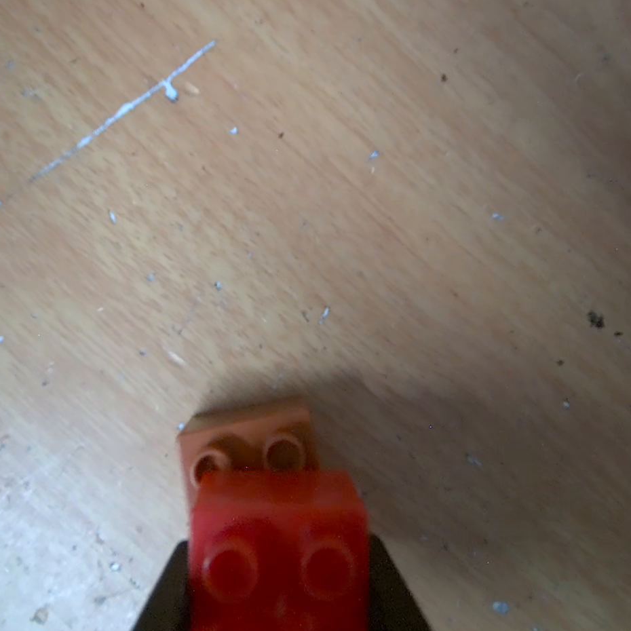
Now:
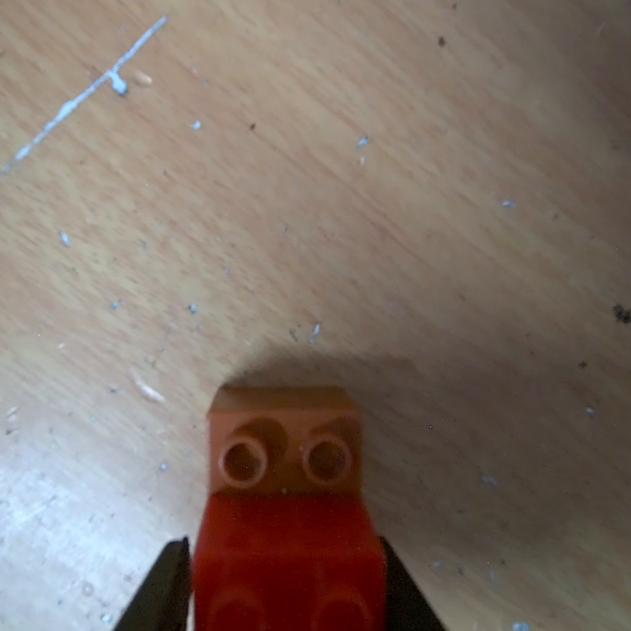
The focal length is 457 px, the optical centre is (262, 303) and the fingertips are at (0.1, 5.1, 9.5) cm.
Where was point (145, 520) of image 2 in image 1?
[160, 474]
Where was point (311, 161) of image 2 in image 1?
[329, 167]
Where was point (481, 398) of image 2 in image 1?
[468, 385]
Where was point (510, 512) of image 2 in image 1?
[493, 494]
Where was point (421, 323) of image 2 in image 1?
[417, 313]
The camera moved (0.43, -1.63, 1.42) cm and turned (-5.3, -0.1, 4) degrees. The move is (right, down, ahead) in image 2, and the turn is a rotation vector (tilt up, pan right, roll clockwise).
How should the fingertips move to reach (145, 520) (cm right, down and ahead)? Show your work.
Same point in image 1: (160, 474)
Lens distortion: small
With the camera's turn undone = (160, 474) rotated by (5.3, 0.1, -4) degrees = (174, 434)
Shift in y = 434 - 520 = -86 px
Pixels from centre = 434 - 303 = 131 px
Depth = (focal length * move down - pixels from centre * move ahead) / shift = (457 * (-1.63) - 131 * 1.42) / (-86) = (-744.91 - 186.02) / (-86) = -930.93 / (-86) = 10.8 cm
Right of the camera: about -2.8 cm
Down from the camera: about 4.8 cm
From the fingertips = (right, down, depth) - fingertips = (-2.8, 4.8, 10.8) - (0.1, 5.1, 9.5) = (-2.9, -0.3, 1.3) cm
Between the fingers? maybe
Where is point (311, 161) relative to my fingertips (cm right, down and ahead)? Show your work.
Same point in image 1: (329, 167)
Lens distortion: small
With the camera's turn undone = (329, 167) rotated by (5.3, 0.1, -4) degrees = (321, 115)
Shift in y = 115 - 161 = -46 px
Pixels from centre = 115 - 303 = -188 px
Depth = (focal length * move down - pixels from centre * move ahead) / shift = (457 * (-1.63) - (-188) * 1.42) / (-46) = (-744.91 - (-266.96)) / (-46) = -477.95 / (-46) = 10.4 cm
Right of the camera: about 1.1 cm
Down from the camera: about -3.0 cm
From the fingertips = (right, down, depth) - fingertips = (1.1, -3.0, 10.4) - (0.1, 5.1, 9.5) = (1.0, -8.1, 0.9) cm
Between the fingers? no
